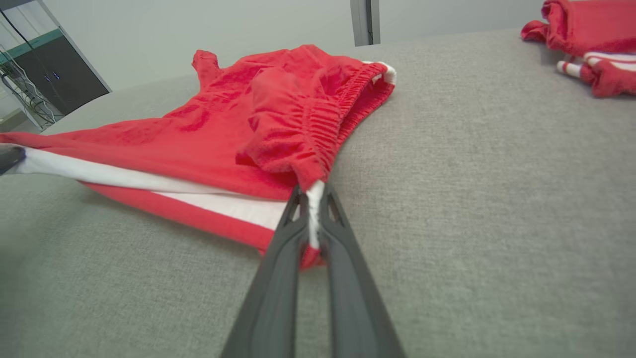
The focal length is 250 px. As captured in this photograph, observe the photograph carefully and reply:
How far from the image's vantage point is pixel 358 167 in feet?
0.54

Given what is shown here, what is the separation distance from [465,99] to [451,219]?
0.381ft

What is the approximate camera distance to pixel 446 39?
304 mm

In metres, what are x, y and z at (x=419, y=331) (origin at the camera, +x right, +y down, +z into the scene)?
(0.043, 0.066, 0.100)

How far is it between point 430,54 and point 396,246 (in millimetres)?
241

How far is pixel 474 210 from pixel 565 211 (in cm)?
4.2

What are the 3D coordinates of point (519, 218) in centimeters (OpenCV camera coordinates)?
(10.2, 2.2, 11.9)

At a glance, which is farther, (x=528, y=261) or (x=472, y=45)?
(x=472, y=45)

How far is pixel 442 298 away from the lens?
0.346 ft

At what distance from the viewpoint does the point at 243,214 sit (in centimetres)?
13.5

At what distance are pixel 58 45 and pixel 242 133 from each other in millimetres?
2203

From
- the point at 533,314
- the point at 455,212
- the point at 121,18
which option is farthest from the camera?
the point at 121,18

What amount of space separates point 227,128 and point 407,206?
0.17m

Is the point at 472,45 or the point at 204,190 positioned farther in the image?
the point at 472,45

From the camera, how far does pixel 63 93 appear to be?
1.52 meters

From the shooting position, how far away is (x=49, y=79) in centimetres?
145.5

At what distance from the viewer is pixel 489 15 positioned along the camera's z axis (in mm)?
507

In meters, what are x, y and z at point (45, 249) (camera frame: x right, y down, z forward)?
(-0.219, 0.060, 0.185)

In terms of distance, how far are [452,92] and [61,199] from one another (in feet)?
1.23

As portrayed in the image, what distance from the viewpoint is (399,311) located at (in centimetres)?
10.7

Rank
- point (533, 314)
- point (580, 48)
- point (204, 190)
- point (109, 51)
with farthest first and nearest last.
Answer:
1. point (109, 51)
2. point (580, 48)
3. point (204, 190)
4. point (533, 314)

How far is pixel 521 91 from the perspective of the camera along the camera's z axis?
185 mm

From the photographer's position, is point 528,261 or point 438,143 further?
point 438,143
